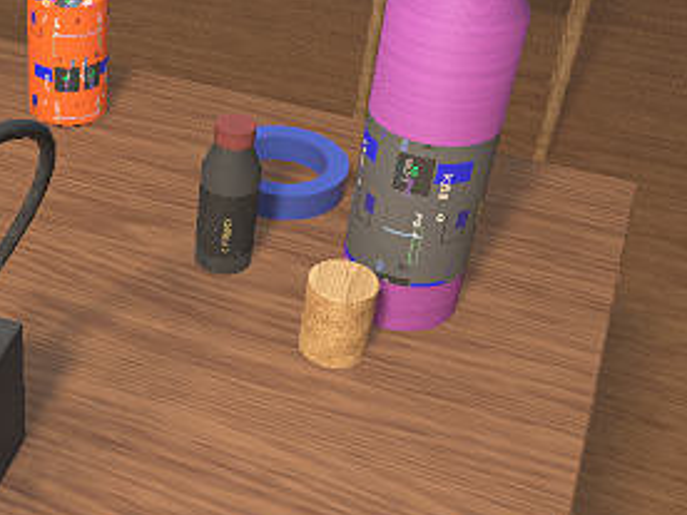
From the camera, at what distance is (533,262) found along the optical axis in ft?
3.224

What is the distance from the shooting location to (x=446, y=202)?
2.717 feet

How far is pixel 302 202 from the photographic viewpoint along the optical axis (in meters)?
0.978

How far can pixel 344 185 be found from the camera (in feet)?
3.318

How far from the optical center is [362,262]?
2.862 ft

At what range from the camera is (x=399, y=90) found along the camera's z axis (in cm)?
78.9

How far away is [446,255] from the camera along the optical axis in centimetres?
85.8

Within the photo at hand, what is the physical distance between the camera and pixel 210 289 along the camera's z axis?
89.7cm
